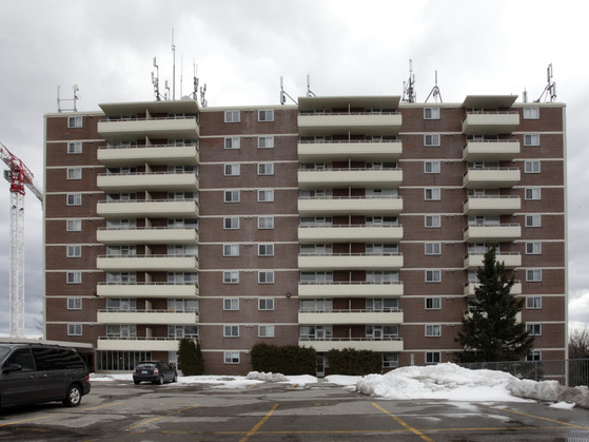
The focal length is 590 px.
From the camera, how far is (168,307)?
5589cm

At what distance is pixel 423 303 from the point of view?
55.0m

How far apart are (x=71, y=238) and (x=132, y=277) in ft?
24.6

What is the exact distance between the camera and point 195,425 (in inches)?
564

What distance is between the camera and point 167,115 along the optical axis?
195 ft

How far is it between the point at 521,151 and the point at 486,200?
6858 millimetres

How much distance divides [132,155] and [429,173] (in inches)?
1114

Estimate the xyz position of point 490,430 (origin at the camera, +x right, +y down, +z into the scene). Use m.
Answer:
(4.26, 4.56, 12.92)

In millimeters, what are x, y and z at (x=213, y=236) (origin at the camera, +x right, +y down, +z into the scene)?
(-7768, 1511, 56851)

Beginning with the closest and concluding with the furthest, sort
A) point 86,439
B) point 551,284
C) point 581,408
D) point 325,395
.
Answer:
1. point 86,439
2. point 581,408
3. point 325,395
4. point 551,284

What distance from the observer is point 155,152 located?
55.8 m

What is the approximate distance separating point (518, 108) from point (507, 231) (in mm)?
12670

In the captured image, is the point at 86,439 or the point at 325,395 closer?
the point at 86,439

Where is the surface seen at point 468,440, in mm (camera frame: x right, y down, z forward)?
(3408, 4296, 11638)

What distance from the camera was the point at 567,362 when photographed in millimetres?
22101

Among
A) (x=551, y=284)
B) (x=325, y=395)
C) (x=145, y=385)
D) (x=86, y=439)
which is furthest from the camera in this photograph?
(x=551, y=284)

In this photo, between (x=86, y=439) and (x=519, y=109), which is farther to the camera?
(x=519, y=109)

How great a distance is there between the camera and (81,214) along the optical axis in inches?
2294

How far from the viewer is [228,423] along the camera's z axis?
48.2ft

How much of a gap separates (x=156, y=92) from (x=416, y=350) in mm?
37104

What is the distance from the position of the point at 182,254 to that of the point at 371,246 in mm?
17867

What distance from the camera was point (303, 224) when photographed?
56343mm
